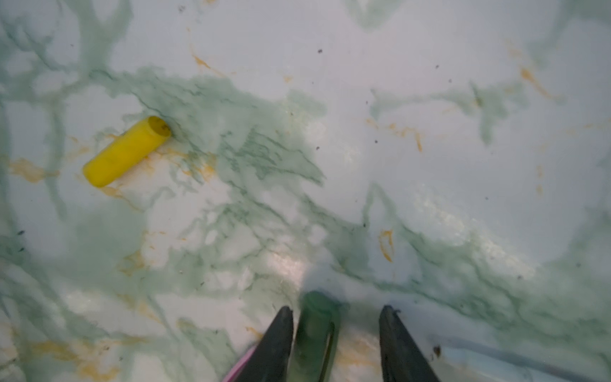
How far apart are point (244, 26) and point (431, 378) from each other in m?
0.129

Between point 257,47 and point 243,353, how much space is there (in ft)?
0.424

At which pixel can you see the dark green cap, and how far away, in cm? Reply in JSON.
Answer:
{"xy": [314, 338], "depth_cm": 9.7}

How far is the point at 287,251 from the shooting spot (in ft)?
0.348

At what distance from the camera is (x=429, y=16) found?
7.8 cm

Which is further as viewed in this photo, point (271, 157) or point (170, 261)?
point (170, 261)

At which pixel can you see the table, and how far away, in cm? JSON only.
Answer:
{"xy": [455, 66], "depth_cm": 7.8}

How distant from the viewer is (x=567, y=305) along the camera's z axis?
7.6 cm

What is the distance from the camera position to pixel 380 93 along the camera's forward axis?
0.284ft

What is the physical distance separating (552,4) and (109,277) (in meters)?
0.219

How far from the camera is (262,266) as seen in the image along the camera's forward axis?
111mm

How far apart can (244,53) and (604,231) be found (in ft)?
0.476

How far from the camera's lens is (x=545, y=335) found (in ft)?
0.260

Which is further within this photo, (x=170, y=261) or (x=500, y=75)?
(x=170, y=261)

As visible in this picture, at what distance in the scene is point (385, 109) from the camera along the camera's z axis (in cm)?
8.7

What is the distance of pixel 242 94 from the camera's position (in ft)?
0.339

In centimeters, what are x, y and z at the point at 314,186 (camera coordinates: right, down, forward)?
(0.5, -0.2, 9.9)

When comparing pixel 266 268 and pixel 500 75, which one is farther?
pixel 266 268

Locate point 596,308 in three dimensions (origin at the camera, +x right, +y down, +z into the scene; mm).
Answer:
(101, 38, 73)
